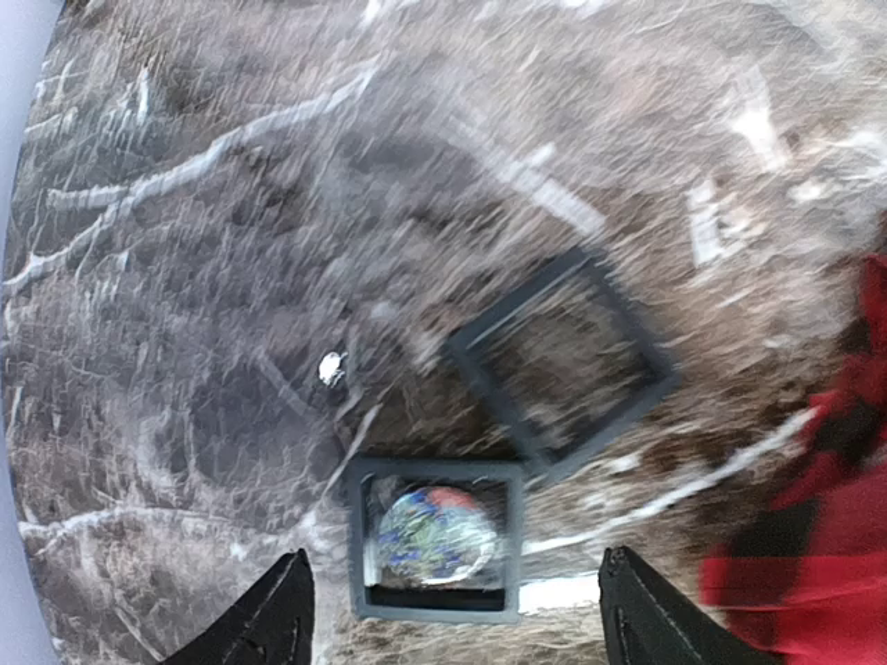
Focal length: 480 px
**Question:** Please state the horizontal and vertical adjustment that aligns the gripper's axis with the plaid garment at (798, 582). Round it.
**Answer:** right by 11 centimetres, down by 3 centimetres

